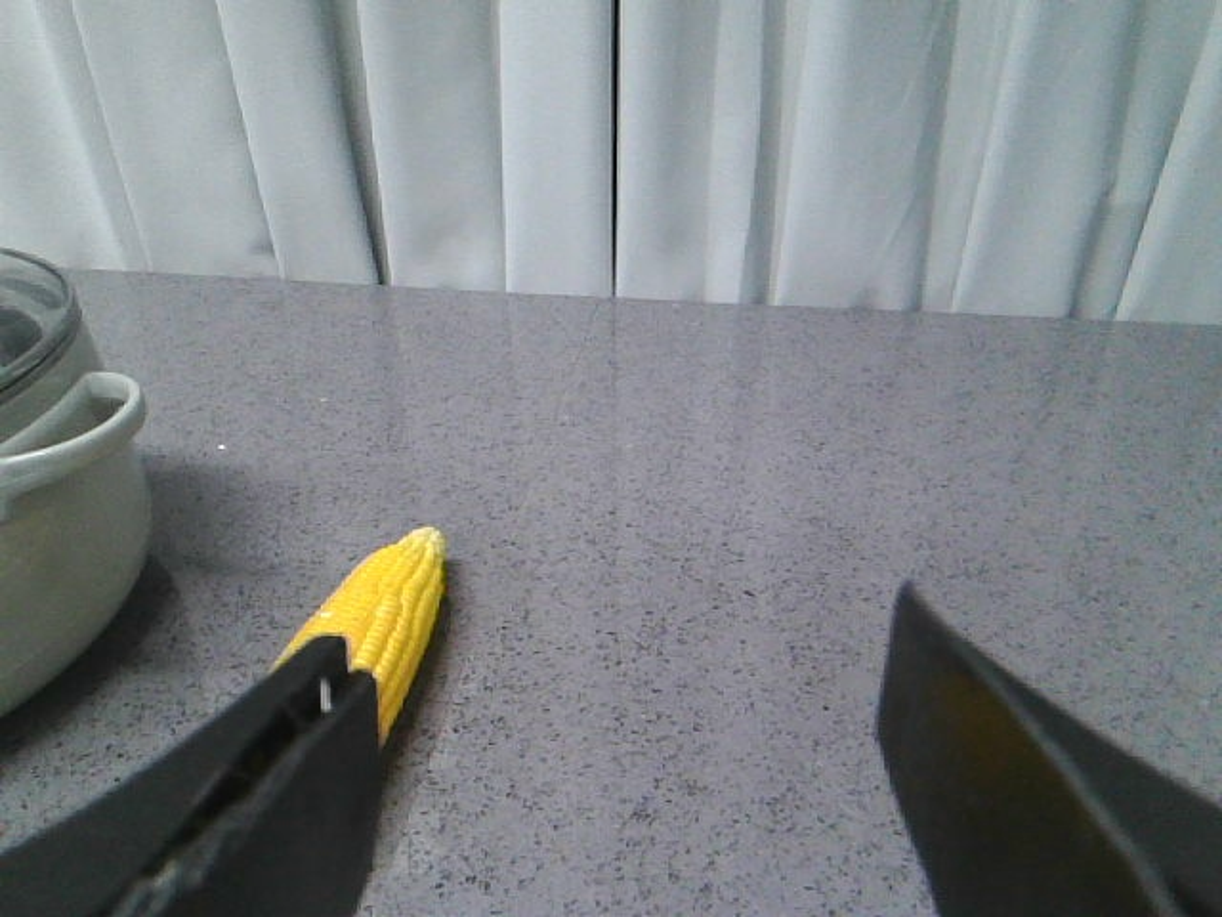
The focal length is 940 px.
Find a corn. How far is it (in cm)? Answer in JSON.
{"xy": [384, 618], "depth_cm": 37.7}
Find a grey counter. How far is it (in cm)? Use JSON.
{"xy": [764, 457], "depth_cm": 56.3}
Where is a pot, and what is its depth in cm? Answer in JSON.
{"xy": [58, 537], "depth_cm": 36.4}
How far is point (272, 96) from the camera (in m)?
0.724
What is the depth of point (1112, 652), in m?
0.422
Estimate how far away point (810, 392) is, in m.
0.636
